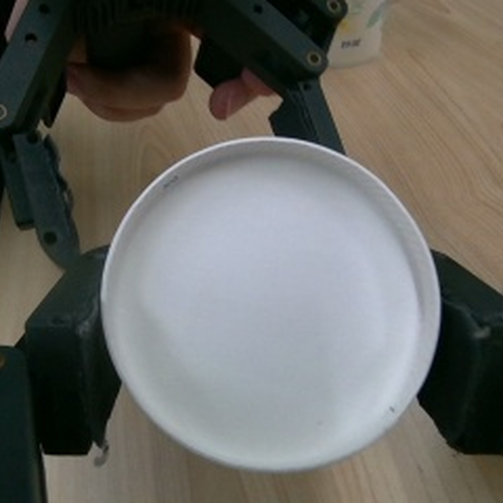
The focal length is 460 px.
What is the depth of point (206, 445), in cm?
7.3
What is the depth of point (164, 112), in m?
0.385
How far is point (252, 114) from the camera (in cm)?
35.4
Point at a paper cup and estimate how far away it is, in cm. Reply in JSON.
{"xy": [269, 283], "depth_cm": 7.7}
